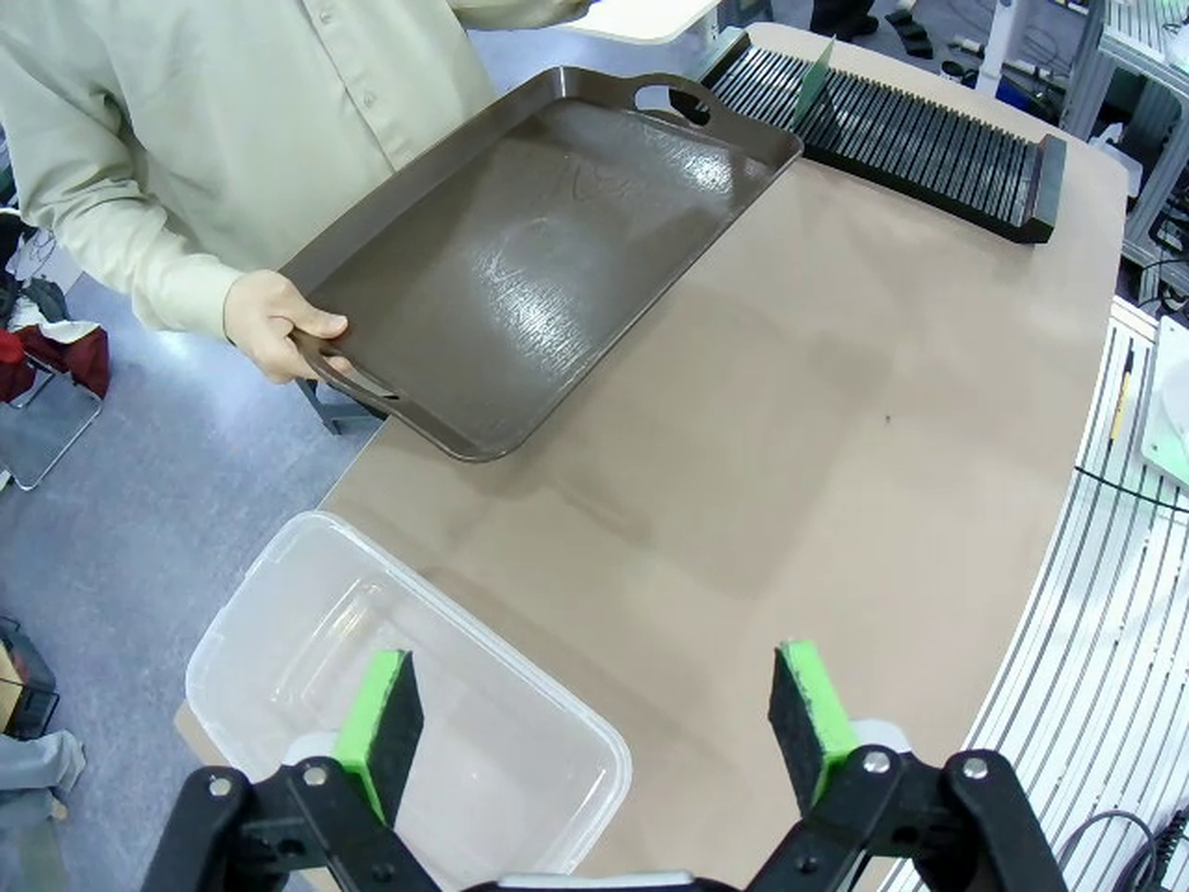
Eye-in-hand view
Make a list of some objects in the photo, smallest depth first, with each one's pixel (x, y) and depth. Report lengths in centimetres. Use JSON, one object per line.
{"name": "clear plastic container", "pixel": [513, 772], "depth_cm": 48.7}
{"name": "black slotted rack", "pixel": [1006, 184], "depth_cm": 62.8}
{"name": "gray folding chair", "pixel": [38, 428], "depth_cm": 193.2}

